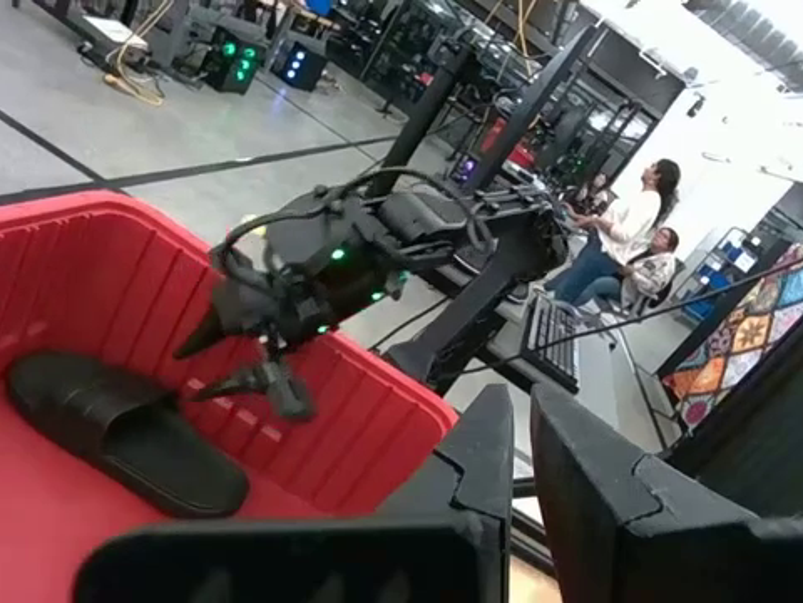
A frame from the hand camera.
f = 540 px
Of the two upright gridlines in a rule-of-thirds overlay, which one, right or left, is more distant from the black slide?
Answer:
Right
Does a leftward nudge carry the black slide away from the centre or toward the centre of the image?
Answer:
Away from the centre
